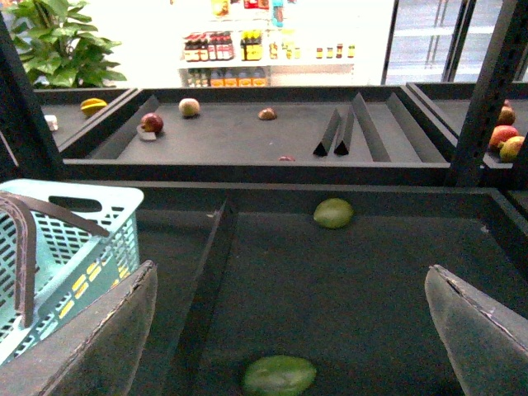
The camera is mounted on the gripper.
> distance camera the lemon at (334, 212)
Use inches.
roughly 29.5in
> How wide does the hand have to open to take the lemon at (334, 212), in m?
roughly 0.091m
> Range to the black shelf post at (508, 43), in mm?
roughly 574mm
